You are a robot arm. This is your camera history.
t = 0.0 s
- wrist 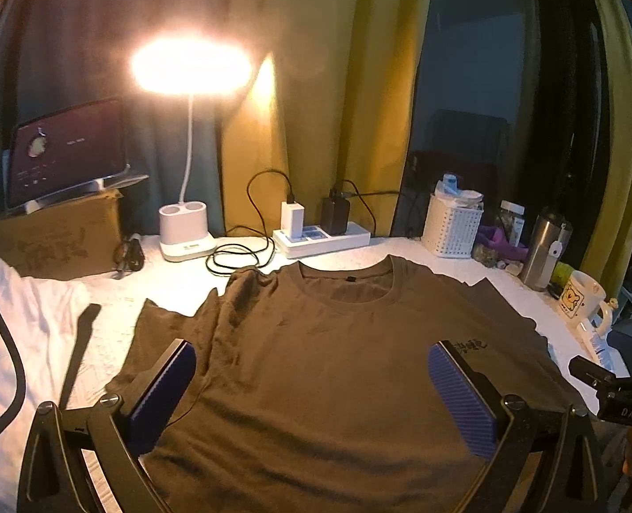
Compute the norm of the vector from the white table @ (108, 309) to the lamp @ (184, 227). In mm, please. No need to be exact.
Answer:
207 mm
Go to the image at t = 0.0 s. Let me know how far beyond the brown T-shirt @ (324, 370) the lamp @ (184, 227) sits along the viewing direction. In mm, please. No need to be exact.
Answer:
178 mm
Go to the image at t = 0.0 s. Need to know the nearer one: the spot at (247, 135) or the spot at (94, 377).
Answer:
the spot at (94, 377)
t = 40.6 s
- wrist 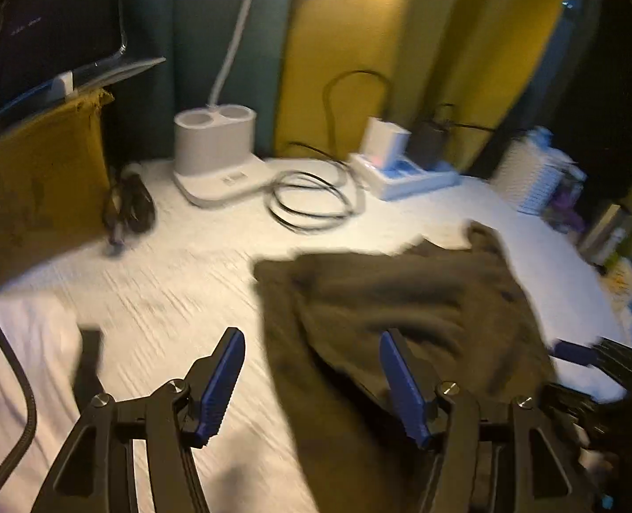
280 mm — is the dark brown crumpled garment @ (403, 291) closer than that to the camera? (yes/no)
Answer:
yes
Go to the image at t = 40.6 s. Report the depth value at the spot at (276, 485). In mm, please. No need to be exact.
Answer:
112 mm
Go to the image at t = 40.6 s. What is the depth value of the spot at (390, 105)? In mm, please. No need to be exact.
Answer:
302 mm
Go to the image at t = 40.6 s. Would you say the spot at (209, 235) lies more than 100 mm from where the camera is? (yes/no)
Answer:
yes
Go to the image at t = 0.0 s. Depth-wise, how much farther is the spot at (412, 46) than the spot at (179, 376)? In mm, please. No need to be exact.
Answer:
249 mm
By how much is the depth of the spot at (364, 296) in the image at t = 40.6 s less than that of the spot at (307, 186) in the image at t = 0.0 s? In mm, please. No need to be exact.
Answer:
325 mm
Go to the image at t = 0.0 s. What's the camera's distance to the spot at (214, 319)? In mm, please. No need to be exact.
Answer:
282 mm
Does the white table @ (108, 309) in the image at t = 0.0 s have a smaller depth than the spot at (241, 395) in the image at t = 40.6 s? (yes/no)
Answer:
no
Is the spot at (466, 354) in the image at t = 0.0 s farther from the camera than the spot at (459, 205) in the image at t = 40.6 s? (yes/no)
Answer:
no
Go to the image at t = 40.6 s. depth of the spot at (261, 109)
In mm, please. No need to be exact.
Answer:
283 mm
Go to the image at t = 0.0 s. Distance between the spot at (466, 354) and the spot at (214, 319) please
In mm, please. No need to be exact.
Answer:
310 mm
